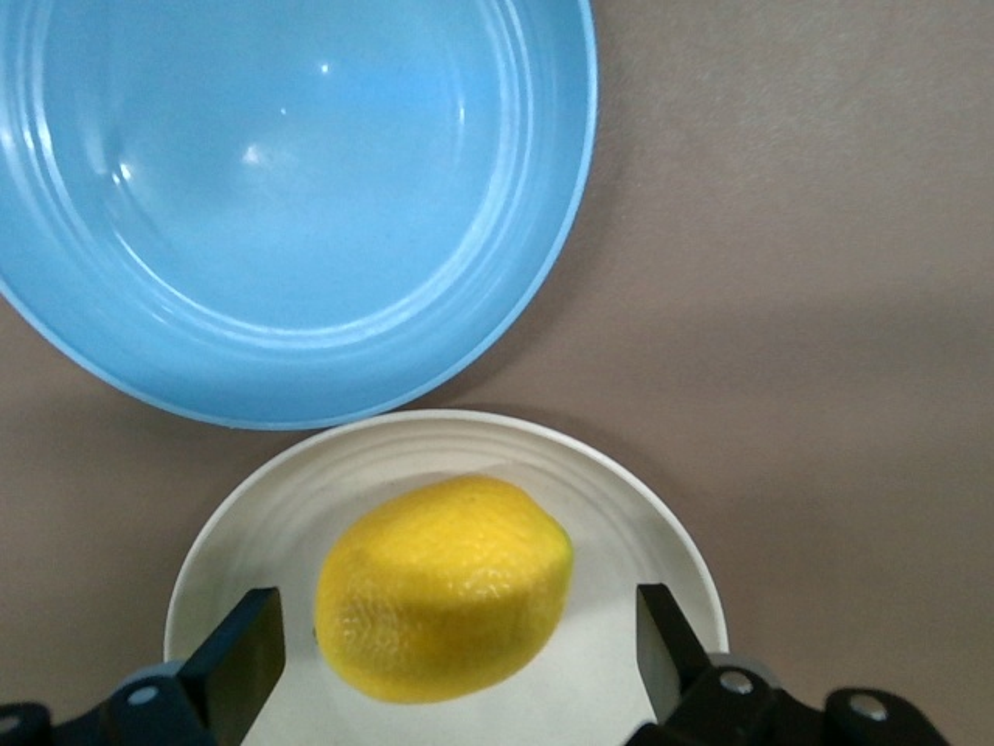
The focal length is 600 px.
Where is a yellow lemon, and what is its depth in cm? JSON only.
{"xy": [441, 589], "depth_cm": 16.7}
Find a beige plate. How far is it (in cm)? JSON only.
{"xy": [623, 498], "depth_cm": 20.3}
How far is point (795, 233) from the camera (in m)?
0.203
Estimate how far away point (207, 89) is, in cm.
19.4
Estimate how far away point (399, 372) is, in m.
0.198
